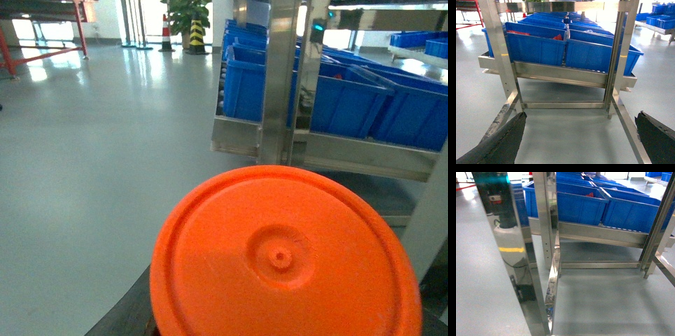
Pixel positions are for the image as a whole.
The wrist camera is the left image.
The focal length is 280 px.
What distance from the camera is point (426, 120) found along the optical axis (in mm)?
849

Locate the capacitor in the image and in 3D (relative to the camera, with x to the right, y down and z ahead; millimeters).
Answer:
[283,260], at (13, 21, 70)

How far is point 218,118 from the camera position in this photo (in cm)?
79.5

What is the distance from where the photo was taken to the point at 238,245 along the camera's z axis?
0.071 meters

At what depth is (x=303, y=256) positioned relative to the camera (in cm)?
7.0

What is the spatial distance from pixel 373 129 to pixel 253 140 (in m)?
0.391

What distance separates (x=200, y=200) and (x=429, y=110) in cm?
99.1

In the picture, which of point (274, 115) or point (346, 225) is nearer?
point (346, 225)

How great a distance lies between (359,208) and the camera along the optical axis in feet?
0.229

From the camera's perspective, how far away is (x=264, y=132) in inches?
29.26

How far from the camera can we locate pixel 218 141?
0.831 m

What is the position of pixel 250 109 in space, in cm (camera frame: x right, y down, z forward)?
(5.9, -18.7, 81.5)

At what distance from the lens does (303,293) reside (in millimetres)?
68

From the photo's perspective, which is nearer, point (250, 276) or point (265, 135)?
point (250, 276)

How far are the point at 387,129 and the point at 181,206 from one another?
0.945m

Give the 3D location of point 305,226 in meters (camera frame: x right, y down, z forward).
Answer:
(0.019, 0.013, 0.070)

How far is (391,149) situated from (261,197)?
0.898 m
